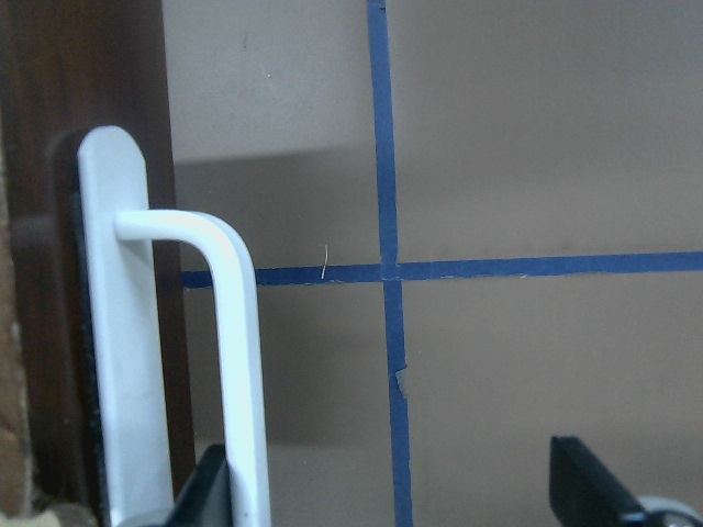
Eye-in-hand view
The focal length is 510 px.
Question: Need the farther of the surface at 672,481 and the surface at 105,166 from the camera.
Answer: The surface at 672,481.

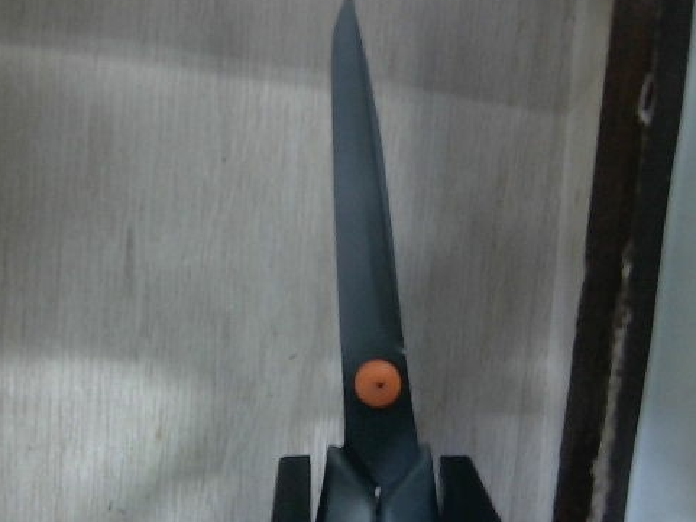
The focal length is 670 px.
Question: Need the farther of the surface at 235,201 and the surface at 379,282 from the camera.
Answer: The surface at 235,201.

